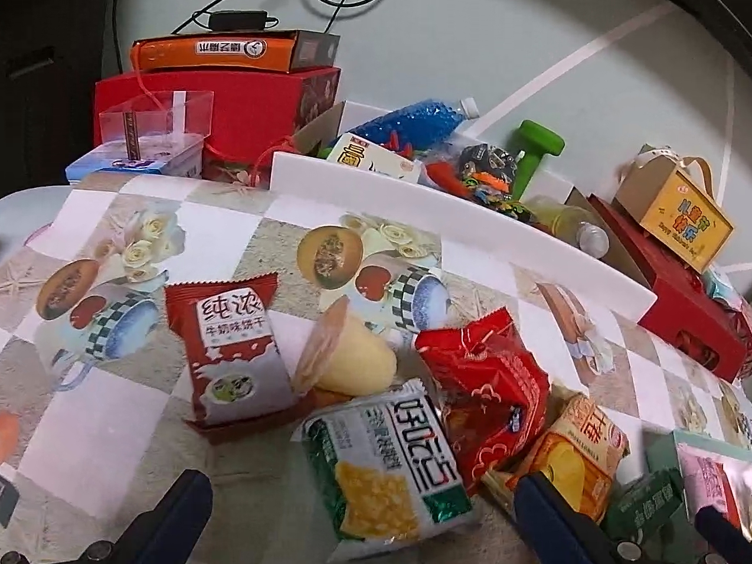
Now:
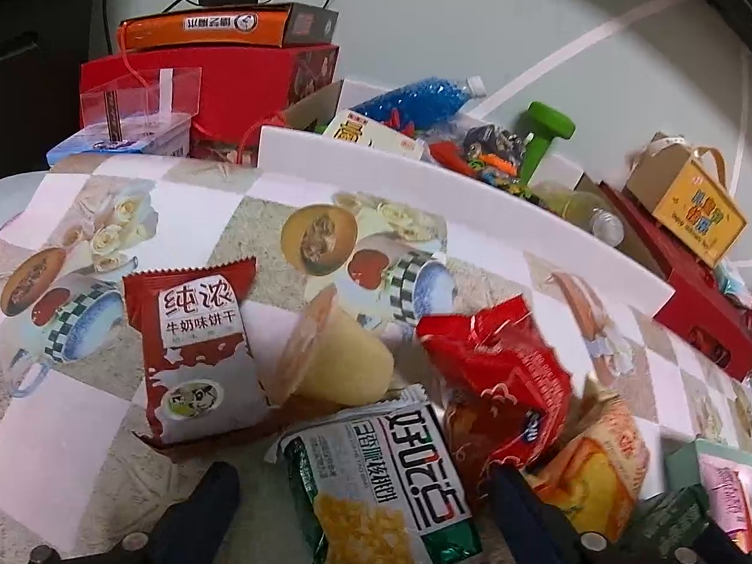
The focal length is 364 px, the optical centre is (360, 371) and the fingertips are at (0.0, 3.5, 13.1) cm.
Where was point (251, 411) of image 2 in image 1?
[281, 398]
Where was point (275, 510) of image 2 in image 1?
[300, 482]
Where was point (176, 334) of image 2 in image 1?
[215, 336]
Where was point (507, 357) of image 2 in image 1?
[492, 362]
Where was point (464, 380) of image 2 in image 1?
[456, 383]
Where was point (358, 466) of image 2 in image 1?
[370, 440]
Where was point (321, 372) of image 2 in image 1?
[337, 368]
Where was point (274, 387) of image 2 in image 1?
[299, 379]
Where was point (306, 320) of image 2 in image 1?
[322, 326]
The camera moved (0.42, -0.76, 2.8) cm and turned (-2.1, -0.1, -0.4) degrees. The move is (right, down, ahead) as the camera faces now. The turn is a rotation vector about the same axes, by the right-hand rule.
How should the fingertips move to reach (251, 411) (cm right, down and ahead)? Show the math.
Match in image 1: (281, 398)
Lens distortion: small
Without the rotation = (281, 398) rotated by (2.1, 0.1, 0.4) degrees = (282, 384)
Parallax in x = 282 − 251 = 31 px
Pixels from centre = 282 − 360 = -78 px
Depth = (focal length × move right − pixels from centre × move ahead) / parallax = (364 × 0.42 − (-78) × 2.8) / 31 = (152.88 − (-218.4)) / 31 = 371.28 / 31 = 12.0 cm
Right of the camera = (x − centre x) × depth / focal length = (251 − 360) × 12.0 / 364 = -3.6 cm
Down from the camera = (y − centre y) × depth / focal length = (411 − 371) × 12.0 / 364 = 1.3 cm
From the fingertips = (right, down, depth) − fingertips = (-3.6, 1.3, 12.0) − (0.0, 3.5, 13.1) = (-3.6, -2.2, -1.1) cm
Would closing now pinch that exact spot? no
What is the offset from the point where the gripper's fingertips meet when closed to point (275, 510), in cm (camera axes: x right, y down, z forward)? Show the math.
Match in image 1: (300, 482)
Lens distortion: too large to triangulate
Depth by eye ≈ 11.8 cm
Right of the camera ≈ -3.0 cm
Down from the camera ≈ 4.9 cm
From the fingertips = (right, down, depth) − fingertips = (-3.0, 4.9, 11.8) − (0.0, 3.5, 13.1) = (-3.0, 1.4, -1.3) cm
Would closing now pinch that exact spot? maybe
